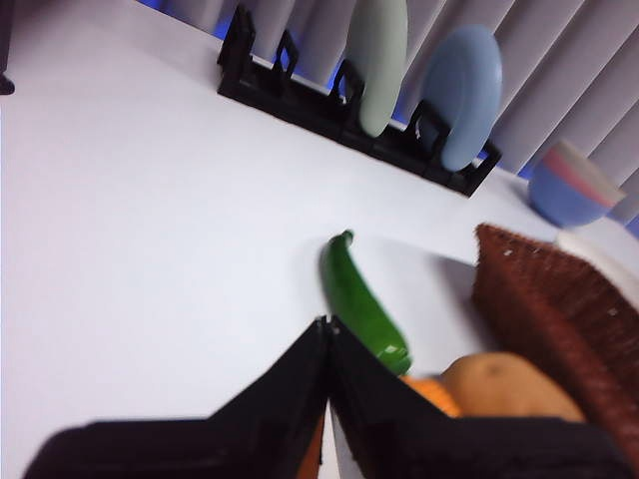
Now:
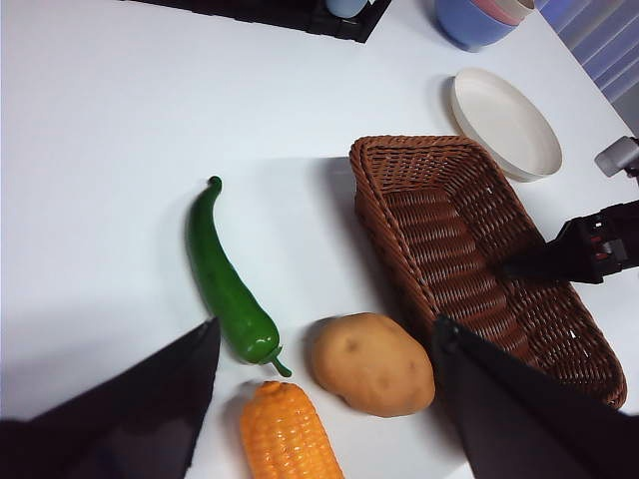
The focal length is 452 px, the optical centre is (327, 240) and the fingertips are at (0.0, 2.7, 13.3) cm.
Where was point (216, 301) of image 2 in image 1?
[348, 308]
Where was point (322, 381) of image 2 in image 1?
[460, 404]
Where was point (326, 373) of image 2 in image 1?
[464, 398]
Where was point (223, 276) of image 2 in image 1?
[358, 288]
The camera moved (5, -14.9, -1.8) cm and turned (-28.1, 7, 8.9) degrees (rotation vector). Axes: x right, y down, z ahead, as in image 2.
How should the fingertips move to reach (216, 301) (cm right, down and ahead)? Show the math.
In image 1: (348, 308)
Lens distortion: small
Without the rotation = (348, 308) rotated by (28.1, -7, -8.9) degrees = (284, 80)
Disparity in y = 80 − 301 = -221 px
Pixels from centre = 80 − 240 = -160 px
Depth = (focal length × move down − pixels from centre × move ahead) ÷ disparity = (452 × (-14.9) − (-160) × (-1.8)) ÷ (-221) = (-6734.8 − 288) ÷ (-221) = -7022.8 ÷ (-221) = 31.8 cm
Right of the camera = (x − centre x) × depth ÷ focal length = (216 − 327) × 31.8 ÷ 452 = -7.8 cm
Down from the camera = (y − centre y) × depth ÷ focal length = (301 − 240) × 31.8 ÷ 452 = 4.3 cm
Offset = (right, down, depth) − fingertips = (-7.8, 4.3, 31.8) − (0.0, 2.7, 13.3) = (-7.8, 1.6, 18.5) cm
Between the fingers? no
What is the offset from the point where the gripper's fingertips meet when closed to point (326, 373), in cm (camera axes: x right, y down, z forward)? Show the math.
In image 1: (464, 398)
Lens distortion: small
Without the rotation = (464, 398) rotated by (28.1, -7, -8.9) degrees = (405, 152)
Disparity in y = 152 − 373 = -221 px
Pixels from centre = 152 − 240 = -88 px
Depth = (focal length × move down − pixels from centre × move ahead) ÷ disparity = (452 × (-14.9) − (-88) × (-1.8)) ÷ (-221) = (-6734.8 − 158.4) ÷ (-221) = -6893.2 ÷ (-221) = 31.2 cm
Right of the camera = (x − centre x) × depth ÷ focal length = (326 − 327) × 31.2 ÷ 452 = -0.1 cm
Down from the camera = (y − centre y) × depth ÷ focal length = (373 − 240) × 31.2 ÷ 452 = 9.2 cm
Offset = (right, down, depth) − fingertips = (-0.1, 9.2, 31.2) − (0.0, 2.7, 13.3) = (-0.1, 6.5, 17.9) cm
Between the fingers? no
